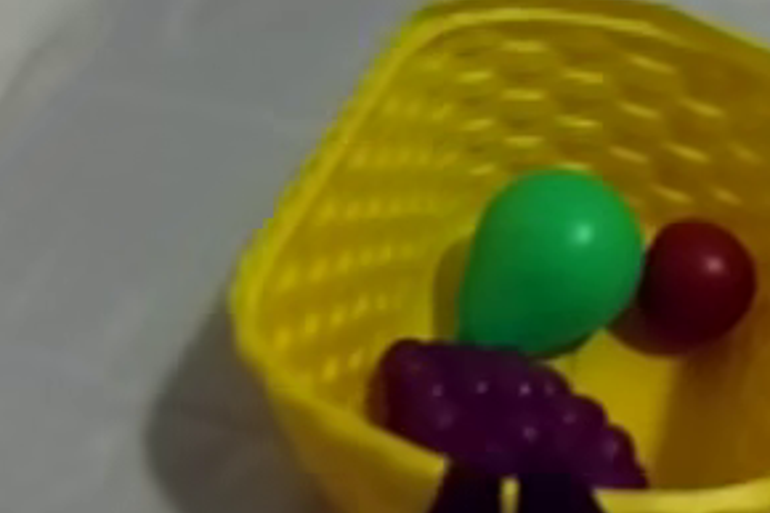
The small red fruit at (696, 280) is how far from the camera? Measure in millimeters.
407 millimeters
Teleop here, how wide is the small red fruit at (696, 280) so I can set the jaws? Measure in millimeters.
47 millimeters
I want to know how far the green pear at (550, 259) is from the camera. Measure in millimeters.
398 millimeters
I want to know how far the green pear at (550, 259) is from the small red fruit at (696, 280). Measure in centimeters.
6.1 centimeters
